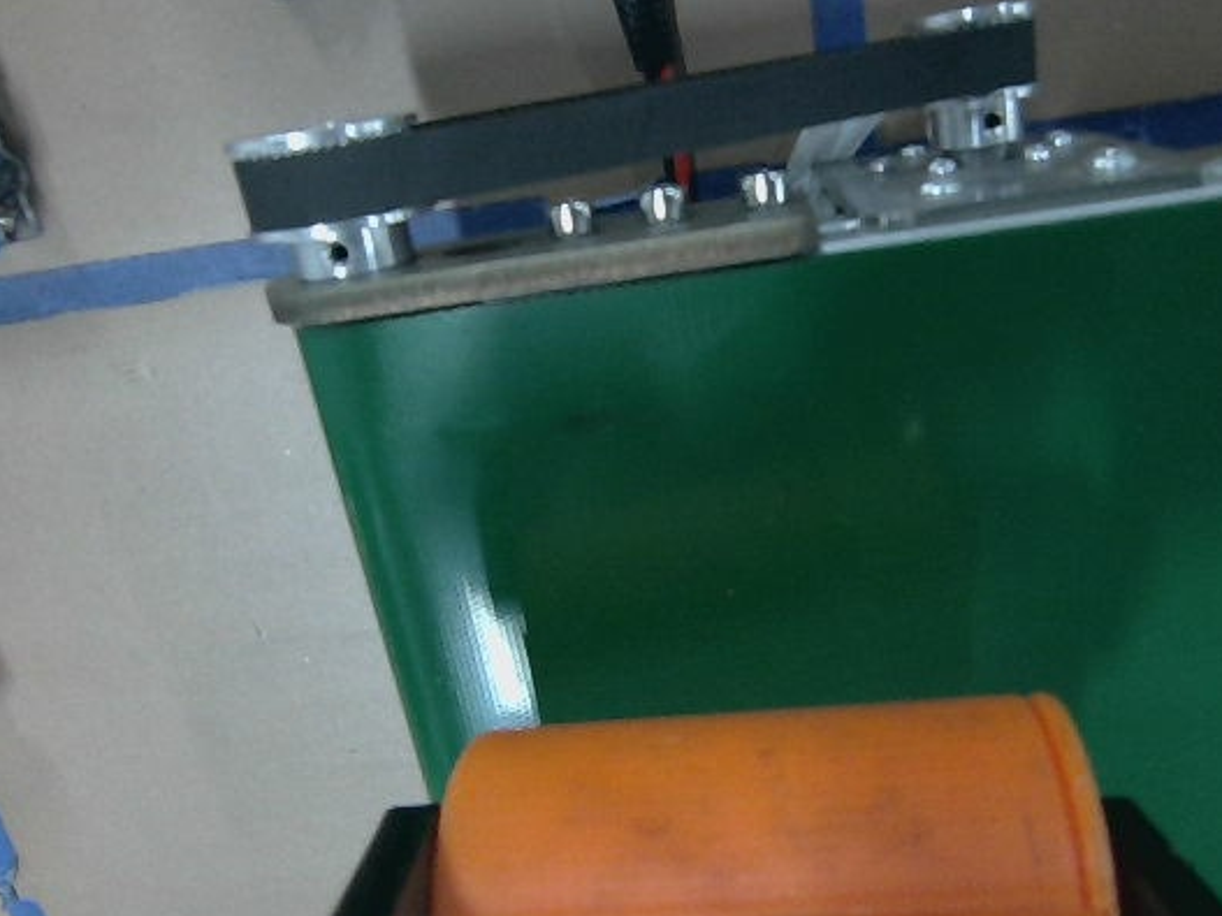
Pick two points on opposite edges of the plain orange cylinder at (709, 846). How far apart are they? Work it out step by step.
Real size ≈ 8.0 cm
Opposite edges: (437, 846), (1107, 846)
Size in the image = 1107 - 437 = 670 px
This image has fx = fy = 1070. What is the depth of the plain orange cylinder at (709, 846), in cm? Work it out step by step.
Distance = focal length × real size / size in the image = 1070 × 8.0 / 670 = 12.8 cm
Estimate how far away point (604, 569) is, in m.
0.17
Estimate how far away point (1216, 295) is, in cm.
15.4
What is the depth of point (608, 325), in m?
0.16
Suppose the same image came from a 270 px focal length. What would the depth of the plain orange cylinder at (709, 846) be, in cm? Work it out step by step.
Distance = focal length × real size / size in the image = 270 × 8.0 / 670 = 3.2 cm
